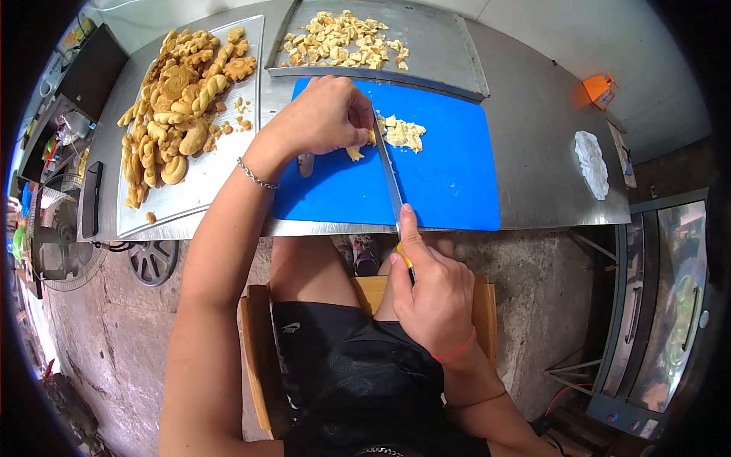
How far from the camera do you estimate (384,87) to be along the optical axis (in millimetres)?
339

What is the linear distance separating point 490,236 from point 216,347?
1.329 meters

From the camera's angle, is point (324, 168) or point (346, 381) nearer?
point (324, 168)

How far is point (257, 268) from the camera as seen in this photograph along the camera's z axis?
101.3cm

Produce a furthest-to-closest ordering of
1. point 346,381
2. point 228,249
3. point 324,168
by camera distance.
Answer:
point 346,381 > point 324,168 > point 228,249

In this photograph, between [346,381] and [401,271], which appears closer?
[401,271]

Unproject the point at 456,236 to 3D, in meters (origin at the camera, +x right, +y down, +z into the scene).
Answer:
(0.467, 0.035, 1.154)

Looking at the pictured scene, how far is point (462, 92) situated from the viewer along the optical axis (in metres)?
0.348

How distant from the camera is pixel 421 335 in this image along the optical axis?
0.220m

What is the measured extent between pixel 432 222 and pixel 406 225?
0.078 m

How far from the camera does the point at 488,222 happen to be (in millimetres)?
333

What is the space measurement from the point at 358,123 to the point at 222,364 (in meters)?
0.349

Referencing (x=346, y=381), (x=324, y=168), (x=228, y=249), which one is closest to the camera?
(x=228, y=249)

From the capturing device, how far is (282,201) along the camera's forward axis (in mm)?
295

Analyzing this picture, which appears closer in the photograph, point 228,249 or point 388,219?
point 228,249

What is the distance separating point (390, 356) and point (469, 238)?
0.961 metres

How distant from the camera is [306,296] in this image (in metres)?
0.458

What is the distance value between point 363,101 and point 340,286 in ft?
1.258

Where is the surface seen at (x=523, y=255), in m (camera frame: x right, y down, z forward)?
(1.003, 0.168, 1.243)

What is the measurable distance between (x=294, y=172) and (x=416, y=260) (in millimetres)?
196

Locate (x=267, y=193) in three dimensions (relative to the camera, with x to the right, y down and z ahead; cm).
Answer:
(-10.9, -4.0, 24.0)

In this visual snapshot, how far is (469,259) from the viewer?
1.194 metres

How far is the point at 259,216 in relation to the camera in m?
0.250
